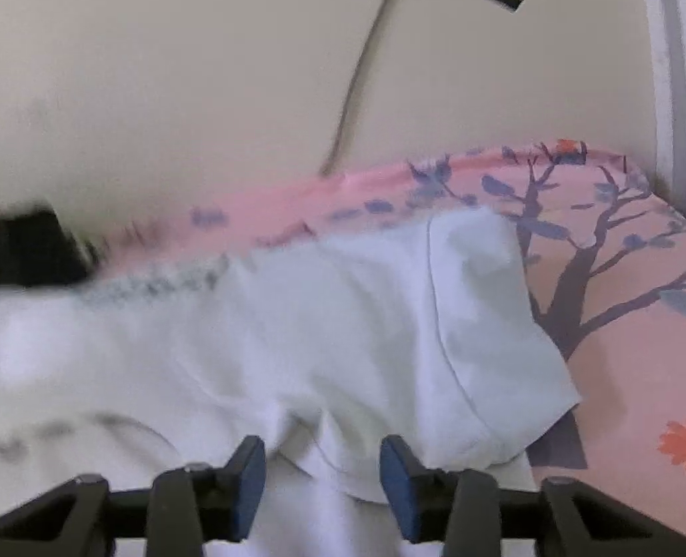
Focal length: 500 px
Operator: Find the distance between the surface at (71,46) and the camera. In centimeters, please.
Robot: 52 centimeters
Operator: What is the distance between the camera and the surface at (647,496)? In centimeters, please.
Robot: 14 centimeters
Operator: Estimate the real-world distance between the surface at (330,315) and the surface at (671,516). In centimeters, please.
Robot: 18 centimeters
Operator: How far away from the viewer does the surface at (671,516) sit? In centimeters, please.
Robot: 13 centimeters
